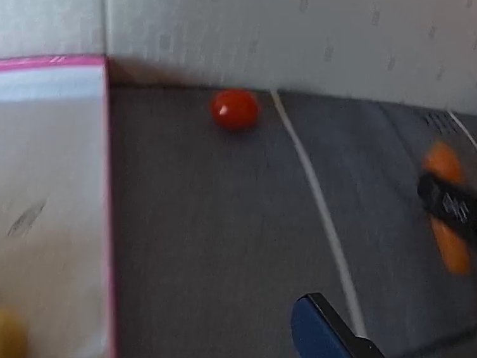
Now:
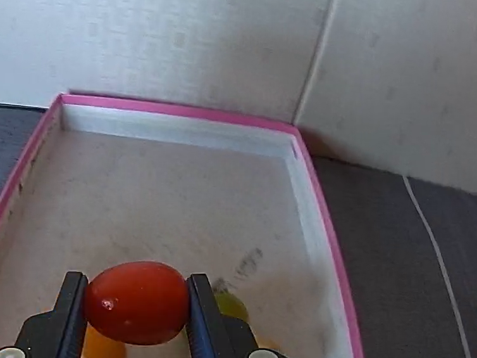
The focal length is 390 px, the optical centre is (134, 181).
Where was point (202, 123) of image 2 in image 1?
[0, 77]
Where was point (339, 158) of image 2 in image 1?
[176, 83]
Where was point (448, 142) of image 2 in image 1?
[323, 42]
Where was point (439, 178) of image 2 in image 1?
[325, 88]
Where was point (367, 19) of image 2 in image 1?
out of view
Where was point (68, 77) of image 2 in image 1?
out of view
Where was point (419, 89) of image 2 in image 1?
out of view
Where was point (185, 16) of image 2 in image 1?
out of view
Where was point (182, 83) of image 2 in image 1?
out of view
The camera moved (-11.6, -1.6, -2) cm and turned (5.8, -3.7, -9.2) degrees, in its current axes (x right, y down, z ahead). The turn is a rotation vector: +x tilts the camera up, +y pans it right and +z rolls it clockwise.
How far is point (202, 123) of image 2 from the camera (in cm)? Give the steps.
In image 1: (0, 77)
Lens distortion: too large to triangulate
Depth ≈ 28.5 cm
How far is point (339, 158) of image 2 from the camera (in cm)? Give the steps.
In image 1: (176, 83)
Lens distortion: too large to triangulate
Depth ≈ 30.1 cm
